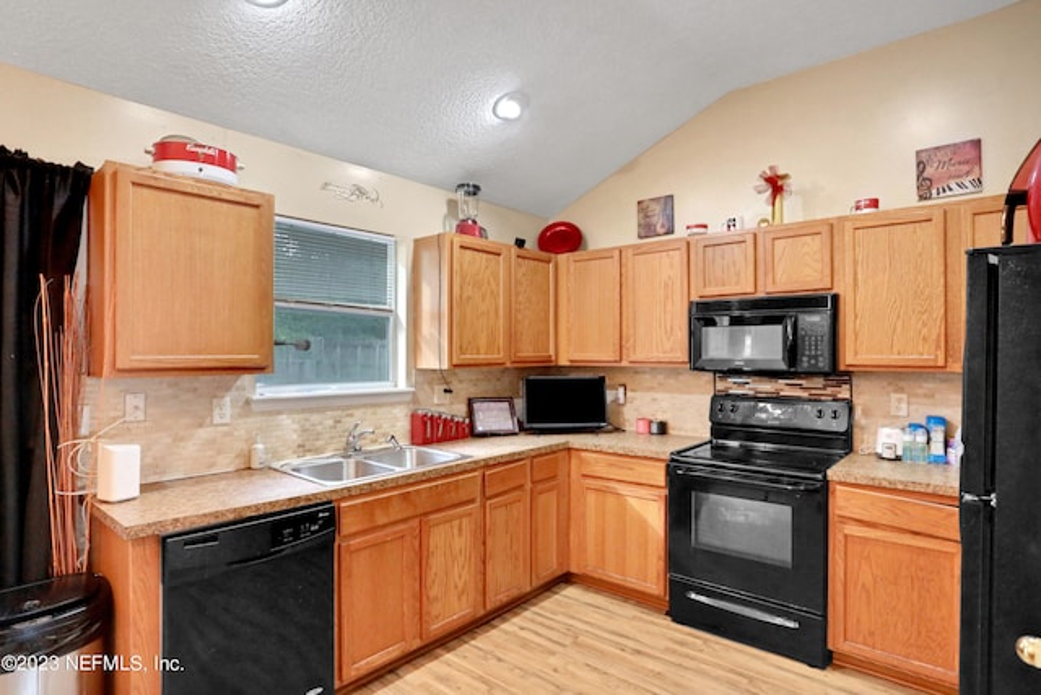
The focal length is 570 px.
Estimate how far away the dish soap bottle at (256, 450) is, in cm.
274.8
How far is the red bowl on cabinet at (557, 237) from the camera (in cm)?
421.9
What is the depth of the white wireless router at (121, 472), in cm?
211.1
